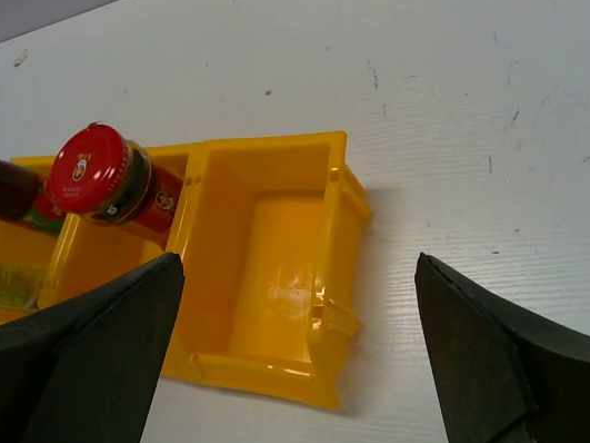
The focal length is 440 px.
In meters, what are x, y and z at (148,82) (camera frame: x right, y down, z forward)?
(-0.176, -0.167, 0.530)

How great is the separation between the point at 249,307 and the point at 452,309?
274mm

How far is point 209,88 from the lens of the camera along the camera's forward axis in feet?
1.579

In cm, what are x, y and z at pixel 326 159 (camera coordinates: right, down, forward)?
(2.3, -4.5, 31.6)

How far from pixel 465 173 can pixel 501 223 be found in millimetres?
49

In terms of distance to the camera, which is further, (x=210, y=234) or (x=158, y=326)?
(x=210, y=234)

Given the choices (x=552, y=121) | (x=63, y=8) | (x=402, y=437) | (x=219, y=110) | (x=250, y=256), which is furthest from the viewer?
(x=63, y=8)

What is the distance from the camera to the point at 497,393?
81 mm

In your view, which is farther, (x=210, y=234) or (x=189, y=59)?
(x=189, y=59)

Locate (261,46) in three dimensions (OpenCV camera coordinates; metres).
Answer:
(-0.036, -0.190, 0.471)

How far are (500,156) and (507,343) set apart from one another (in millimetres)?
281

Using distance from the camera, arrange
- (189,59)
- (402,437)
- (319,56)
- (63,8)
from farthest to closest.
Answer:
(63,8) > (189,59) > (319,56) > (402,437)

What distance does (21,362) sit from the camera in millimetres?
71

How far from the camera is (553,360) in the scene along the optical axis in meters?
0.062

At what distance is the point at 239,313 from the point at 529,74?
0.305 metres

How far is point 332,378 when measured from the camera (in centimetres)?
28.0

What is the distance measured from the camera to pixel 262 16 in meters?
0.487

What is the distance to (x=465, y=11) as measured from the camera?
378 mm

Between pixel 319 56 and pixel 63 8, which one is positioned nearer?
pixel 319 56

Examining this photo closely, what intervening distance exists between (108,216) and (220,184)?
0.086 m

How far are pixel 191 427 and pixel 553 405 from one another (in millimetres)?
345

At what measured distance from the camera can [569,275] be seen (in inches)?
10.85

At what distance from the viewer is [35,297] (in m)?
0.406
